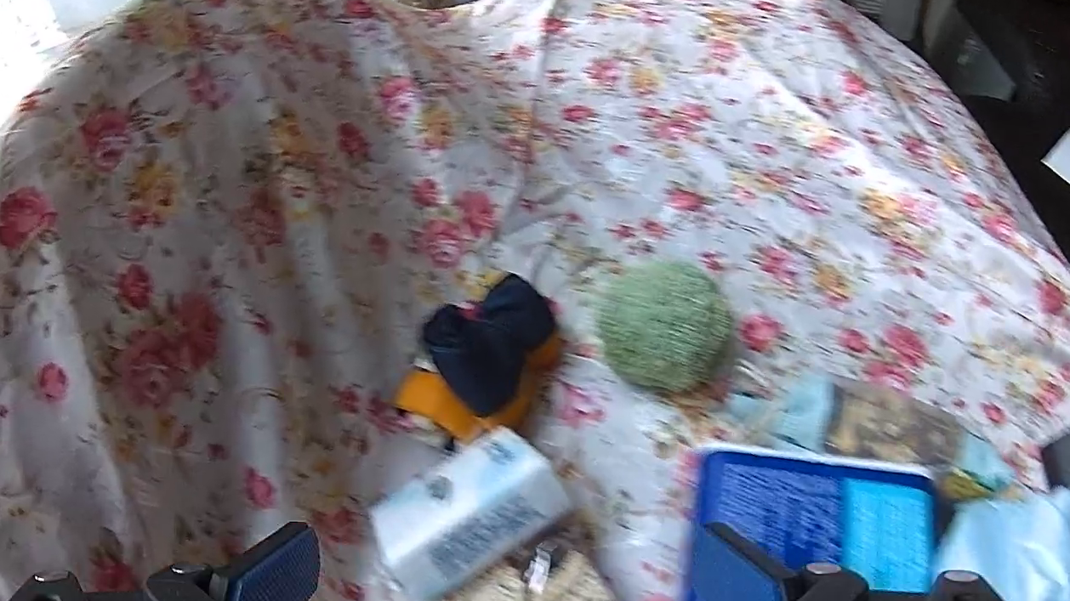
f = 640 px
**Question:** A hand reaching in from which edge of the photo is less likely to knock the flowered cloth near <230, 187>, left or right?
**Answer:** Right.

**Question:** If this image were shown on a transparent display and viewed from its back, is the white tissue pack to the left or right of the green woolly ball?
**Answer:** Right.

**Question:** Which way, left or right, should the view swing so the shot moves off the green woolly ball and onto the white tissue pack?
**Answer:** Left.

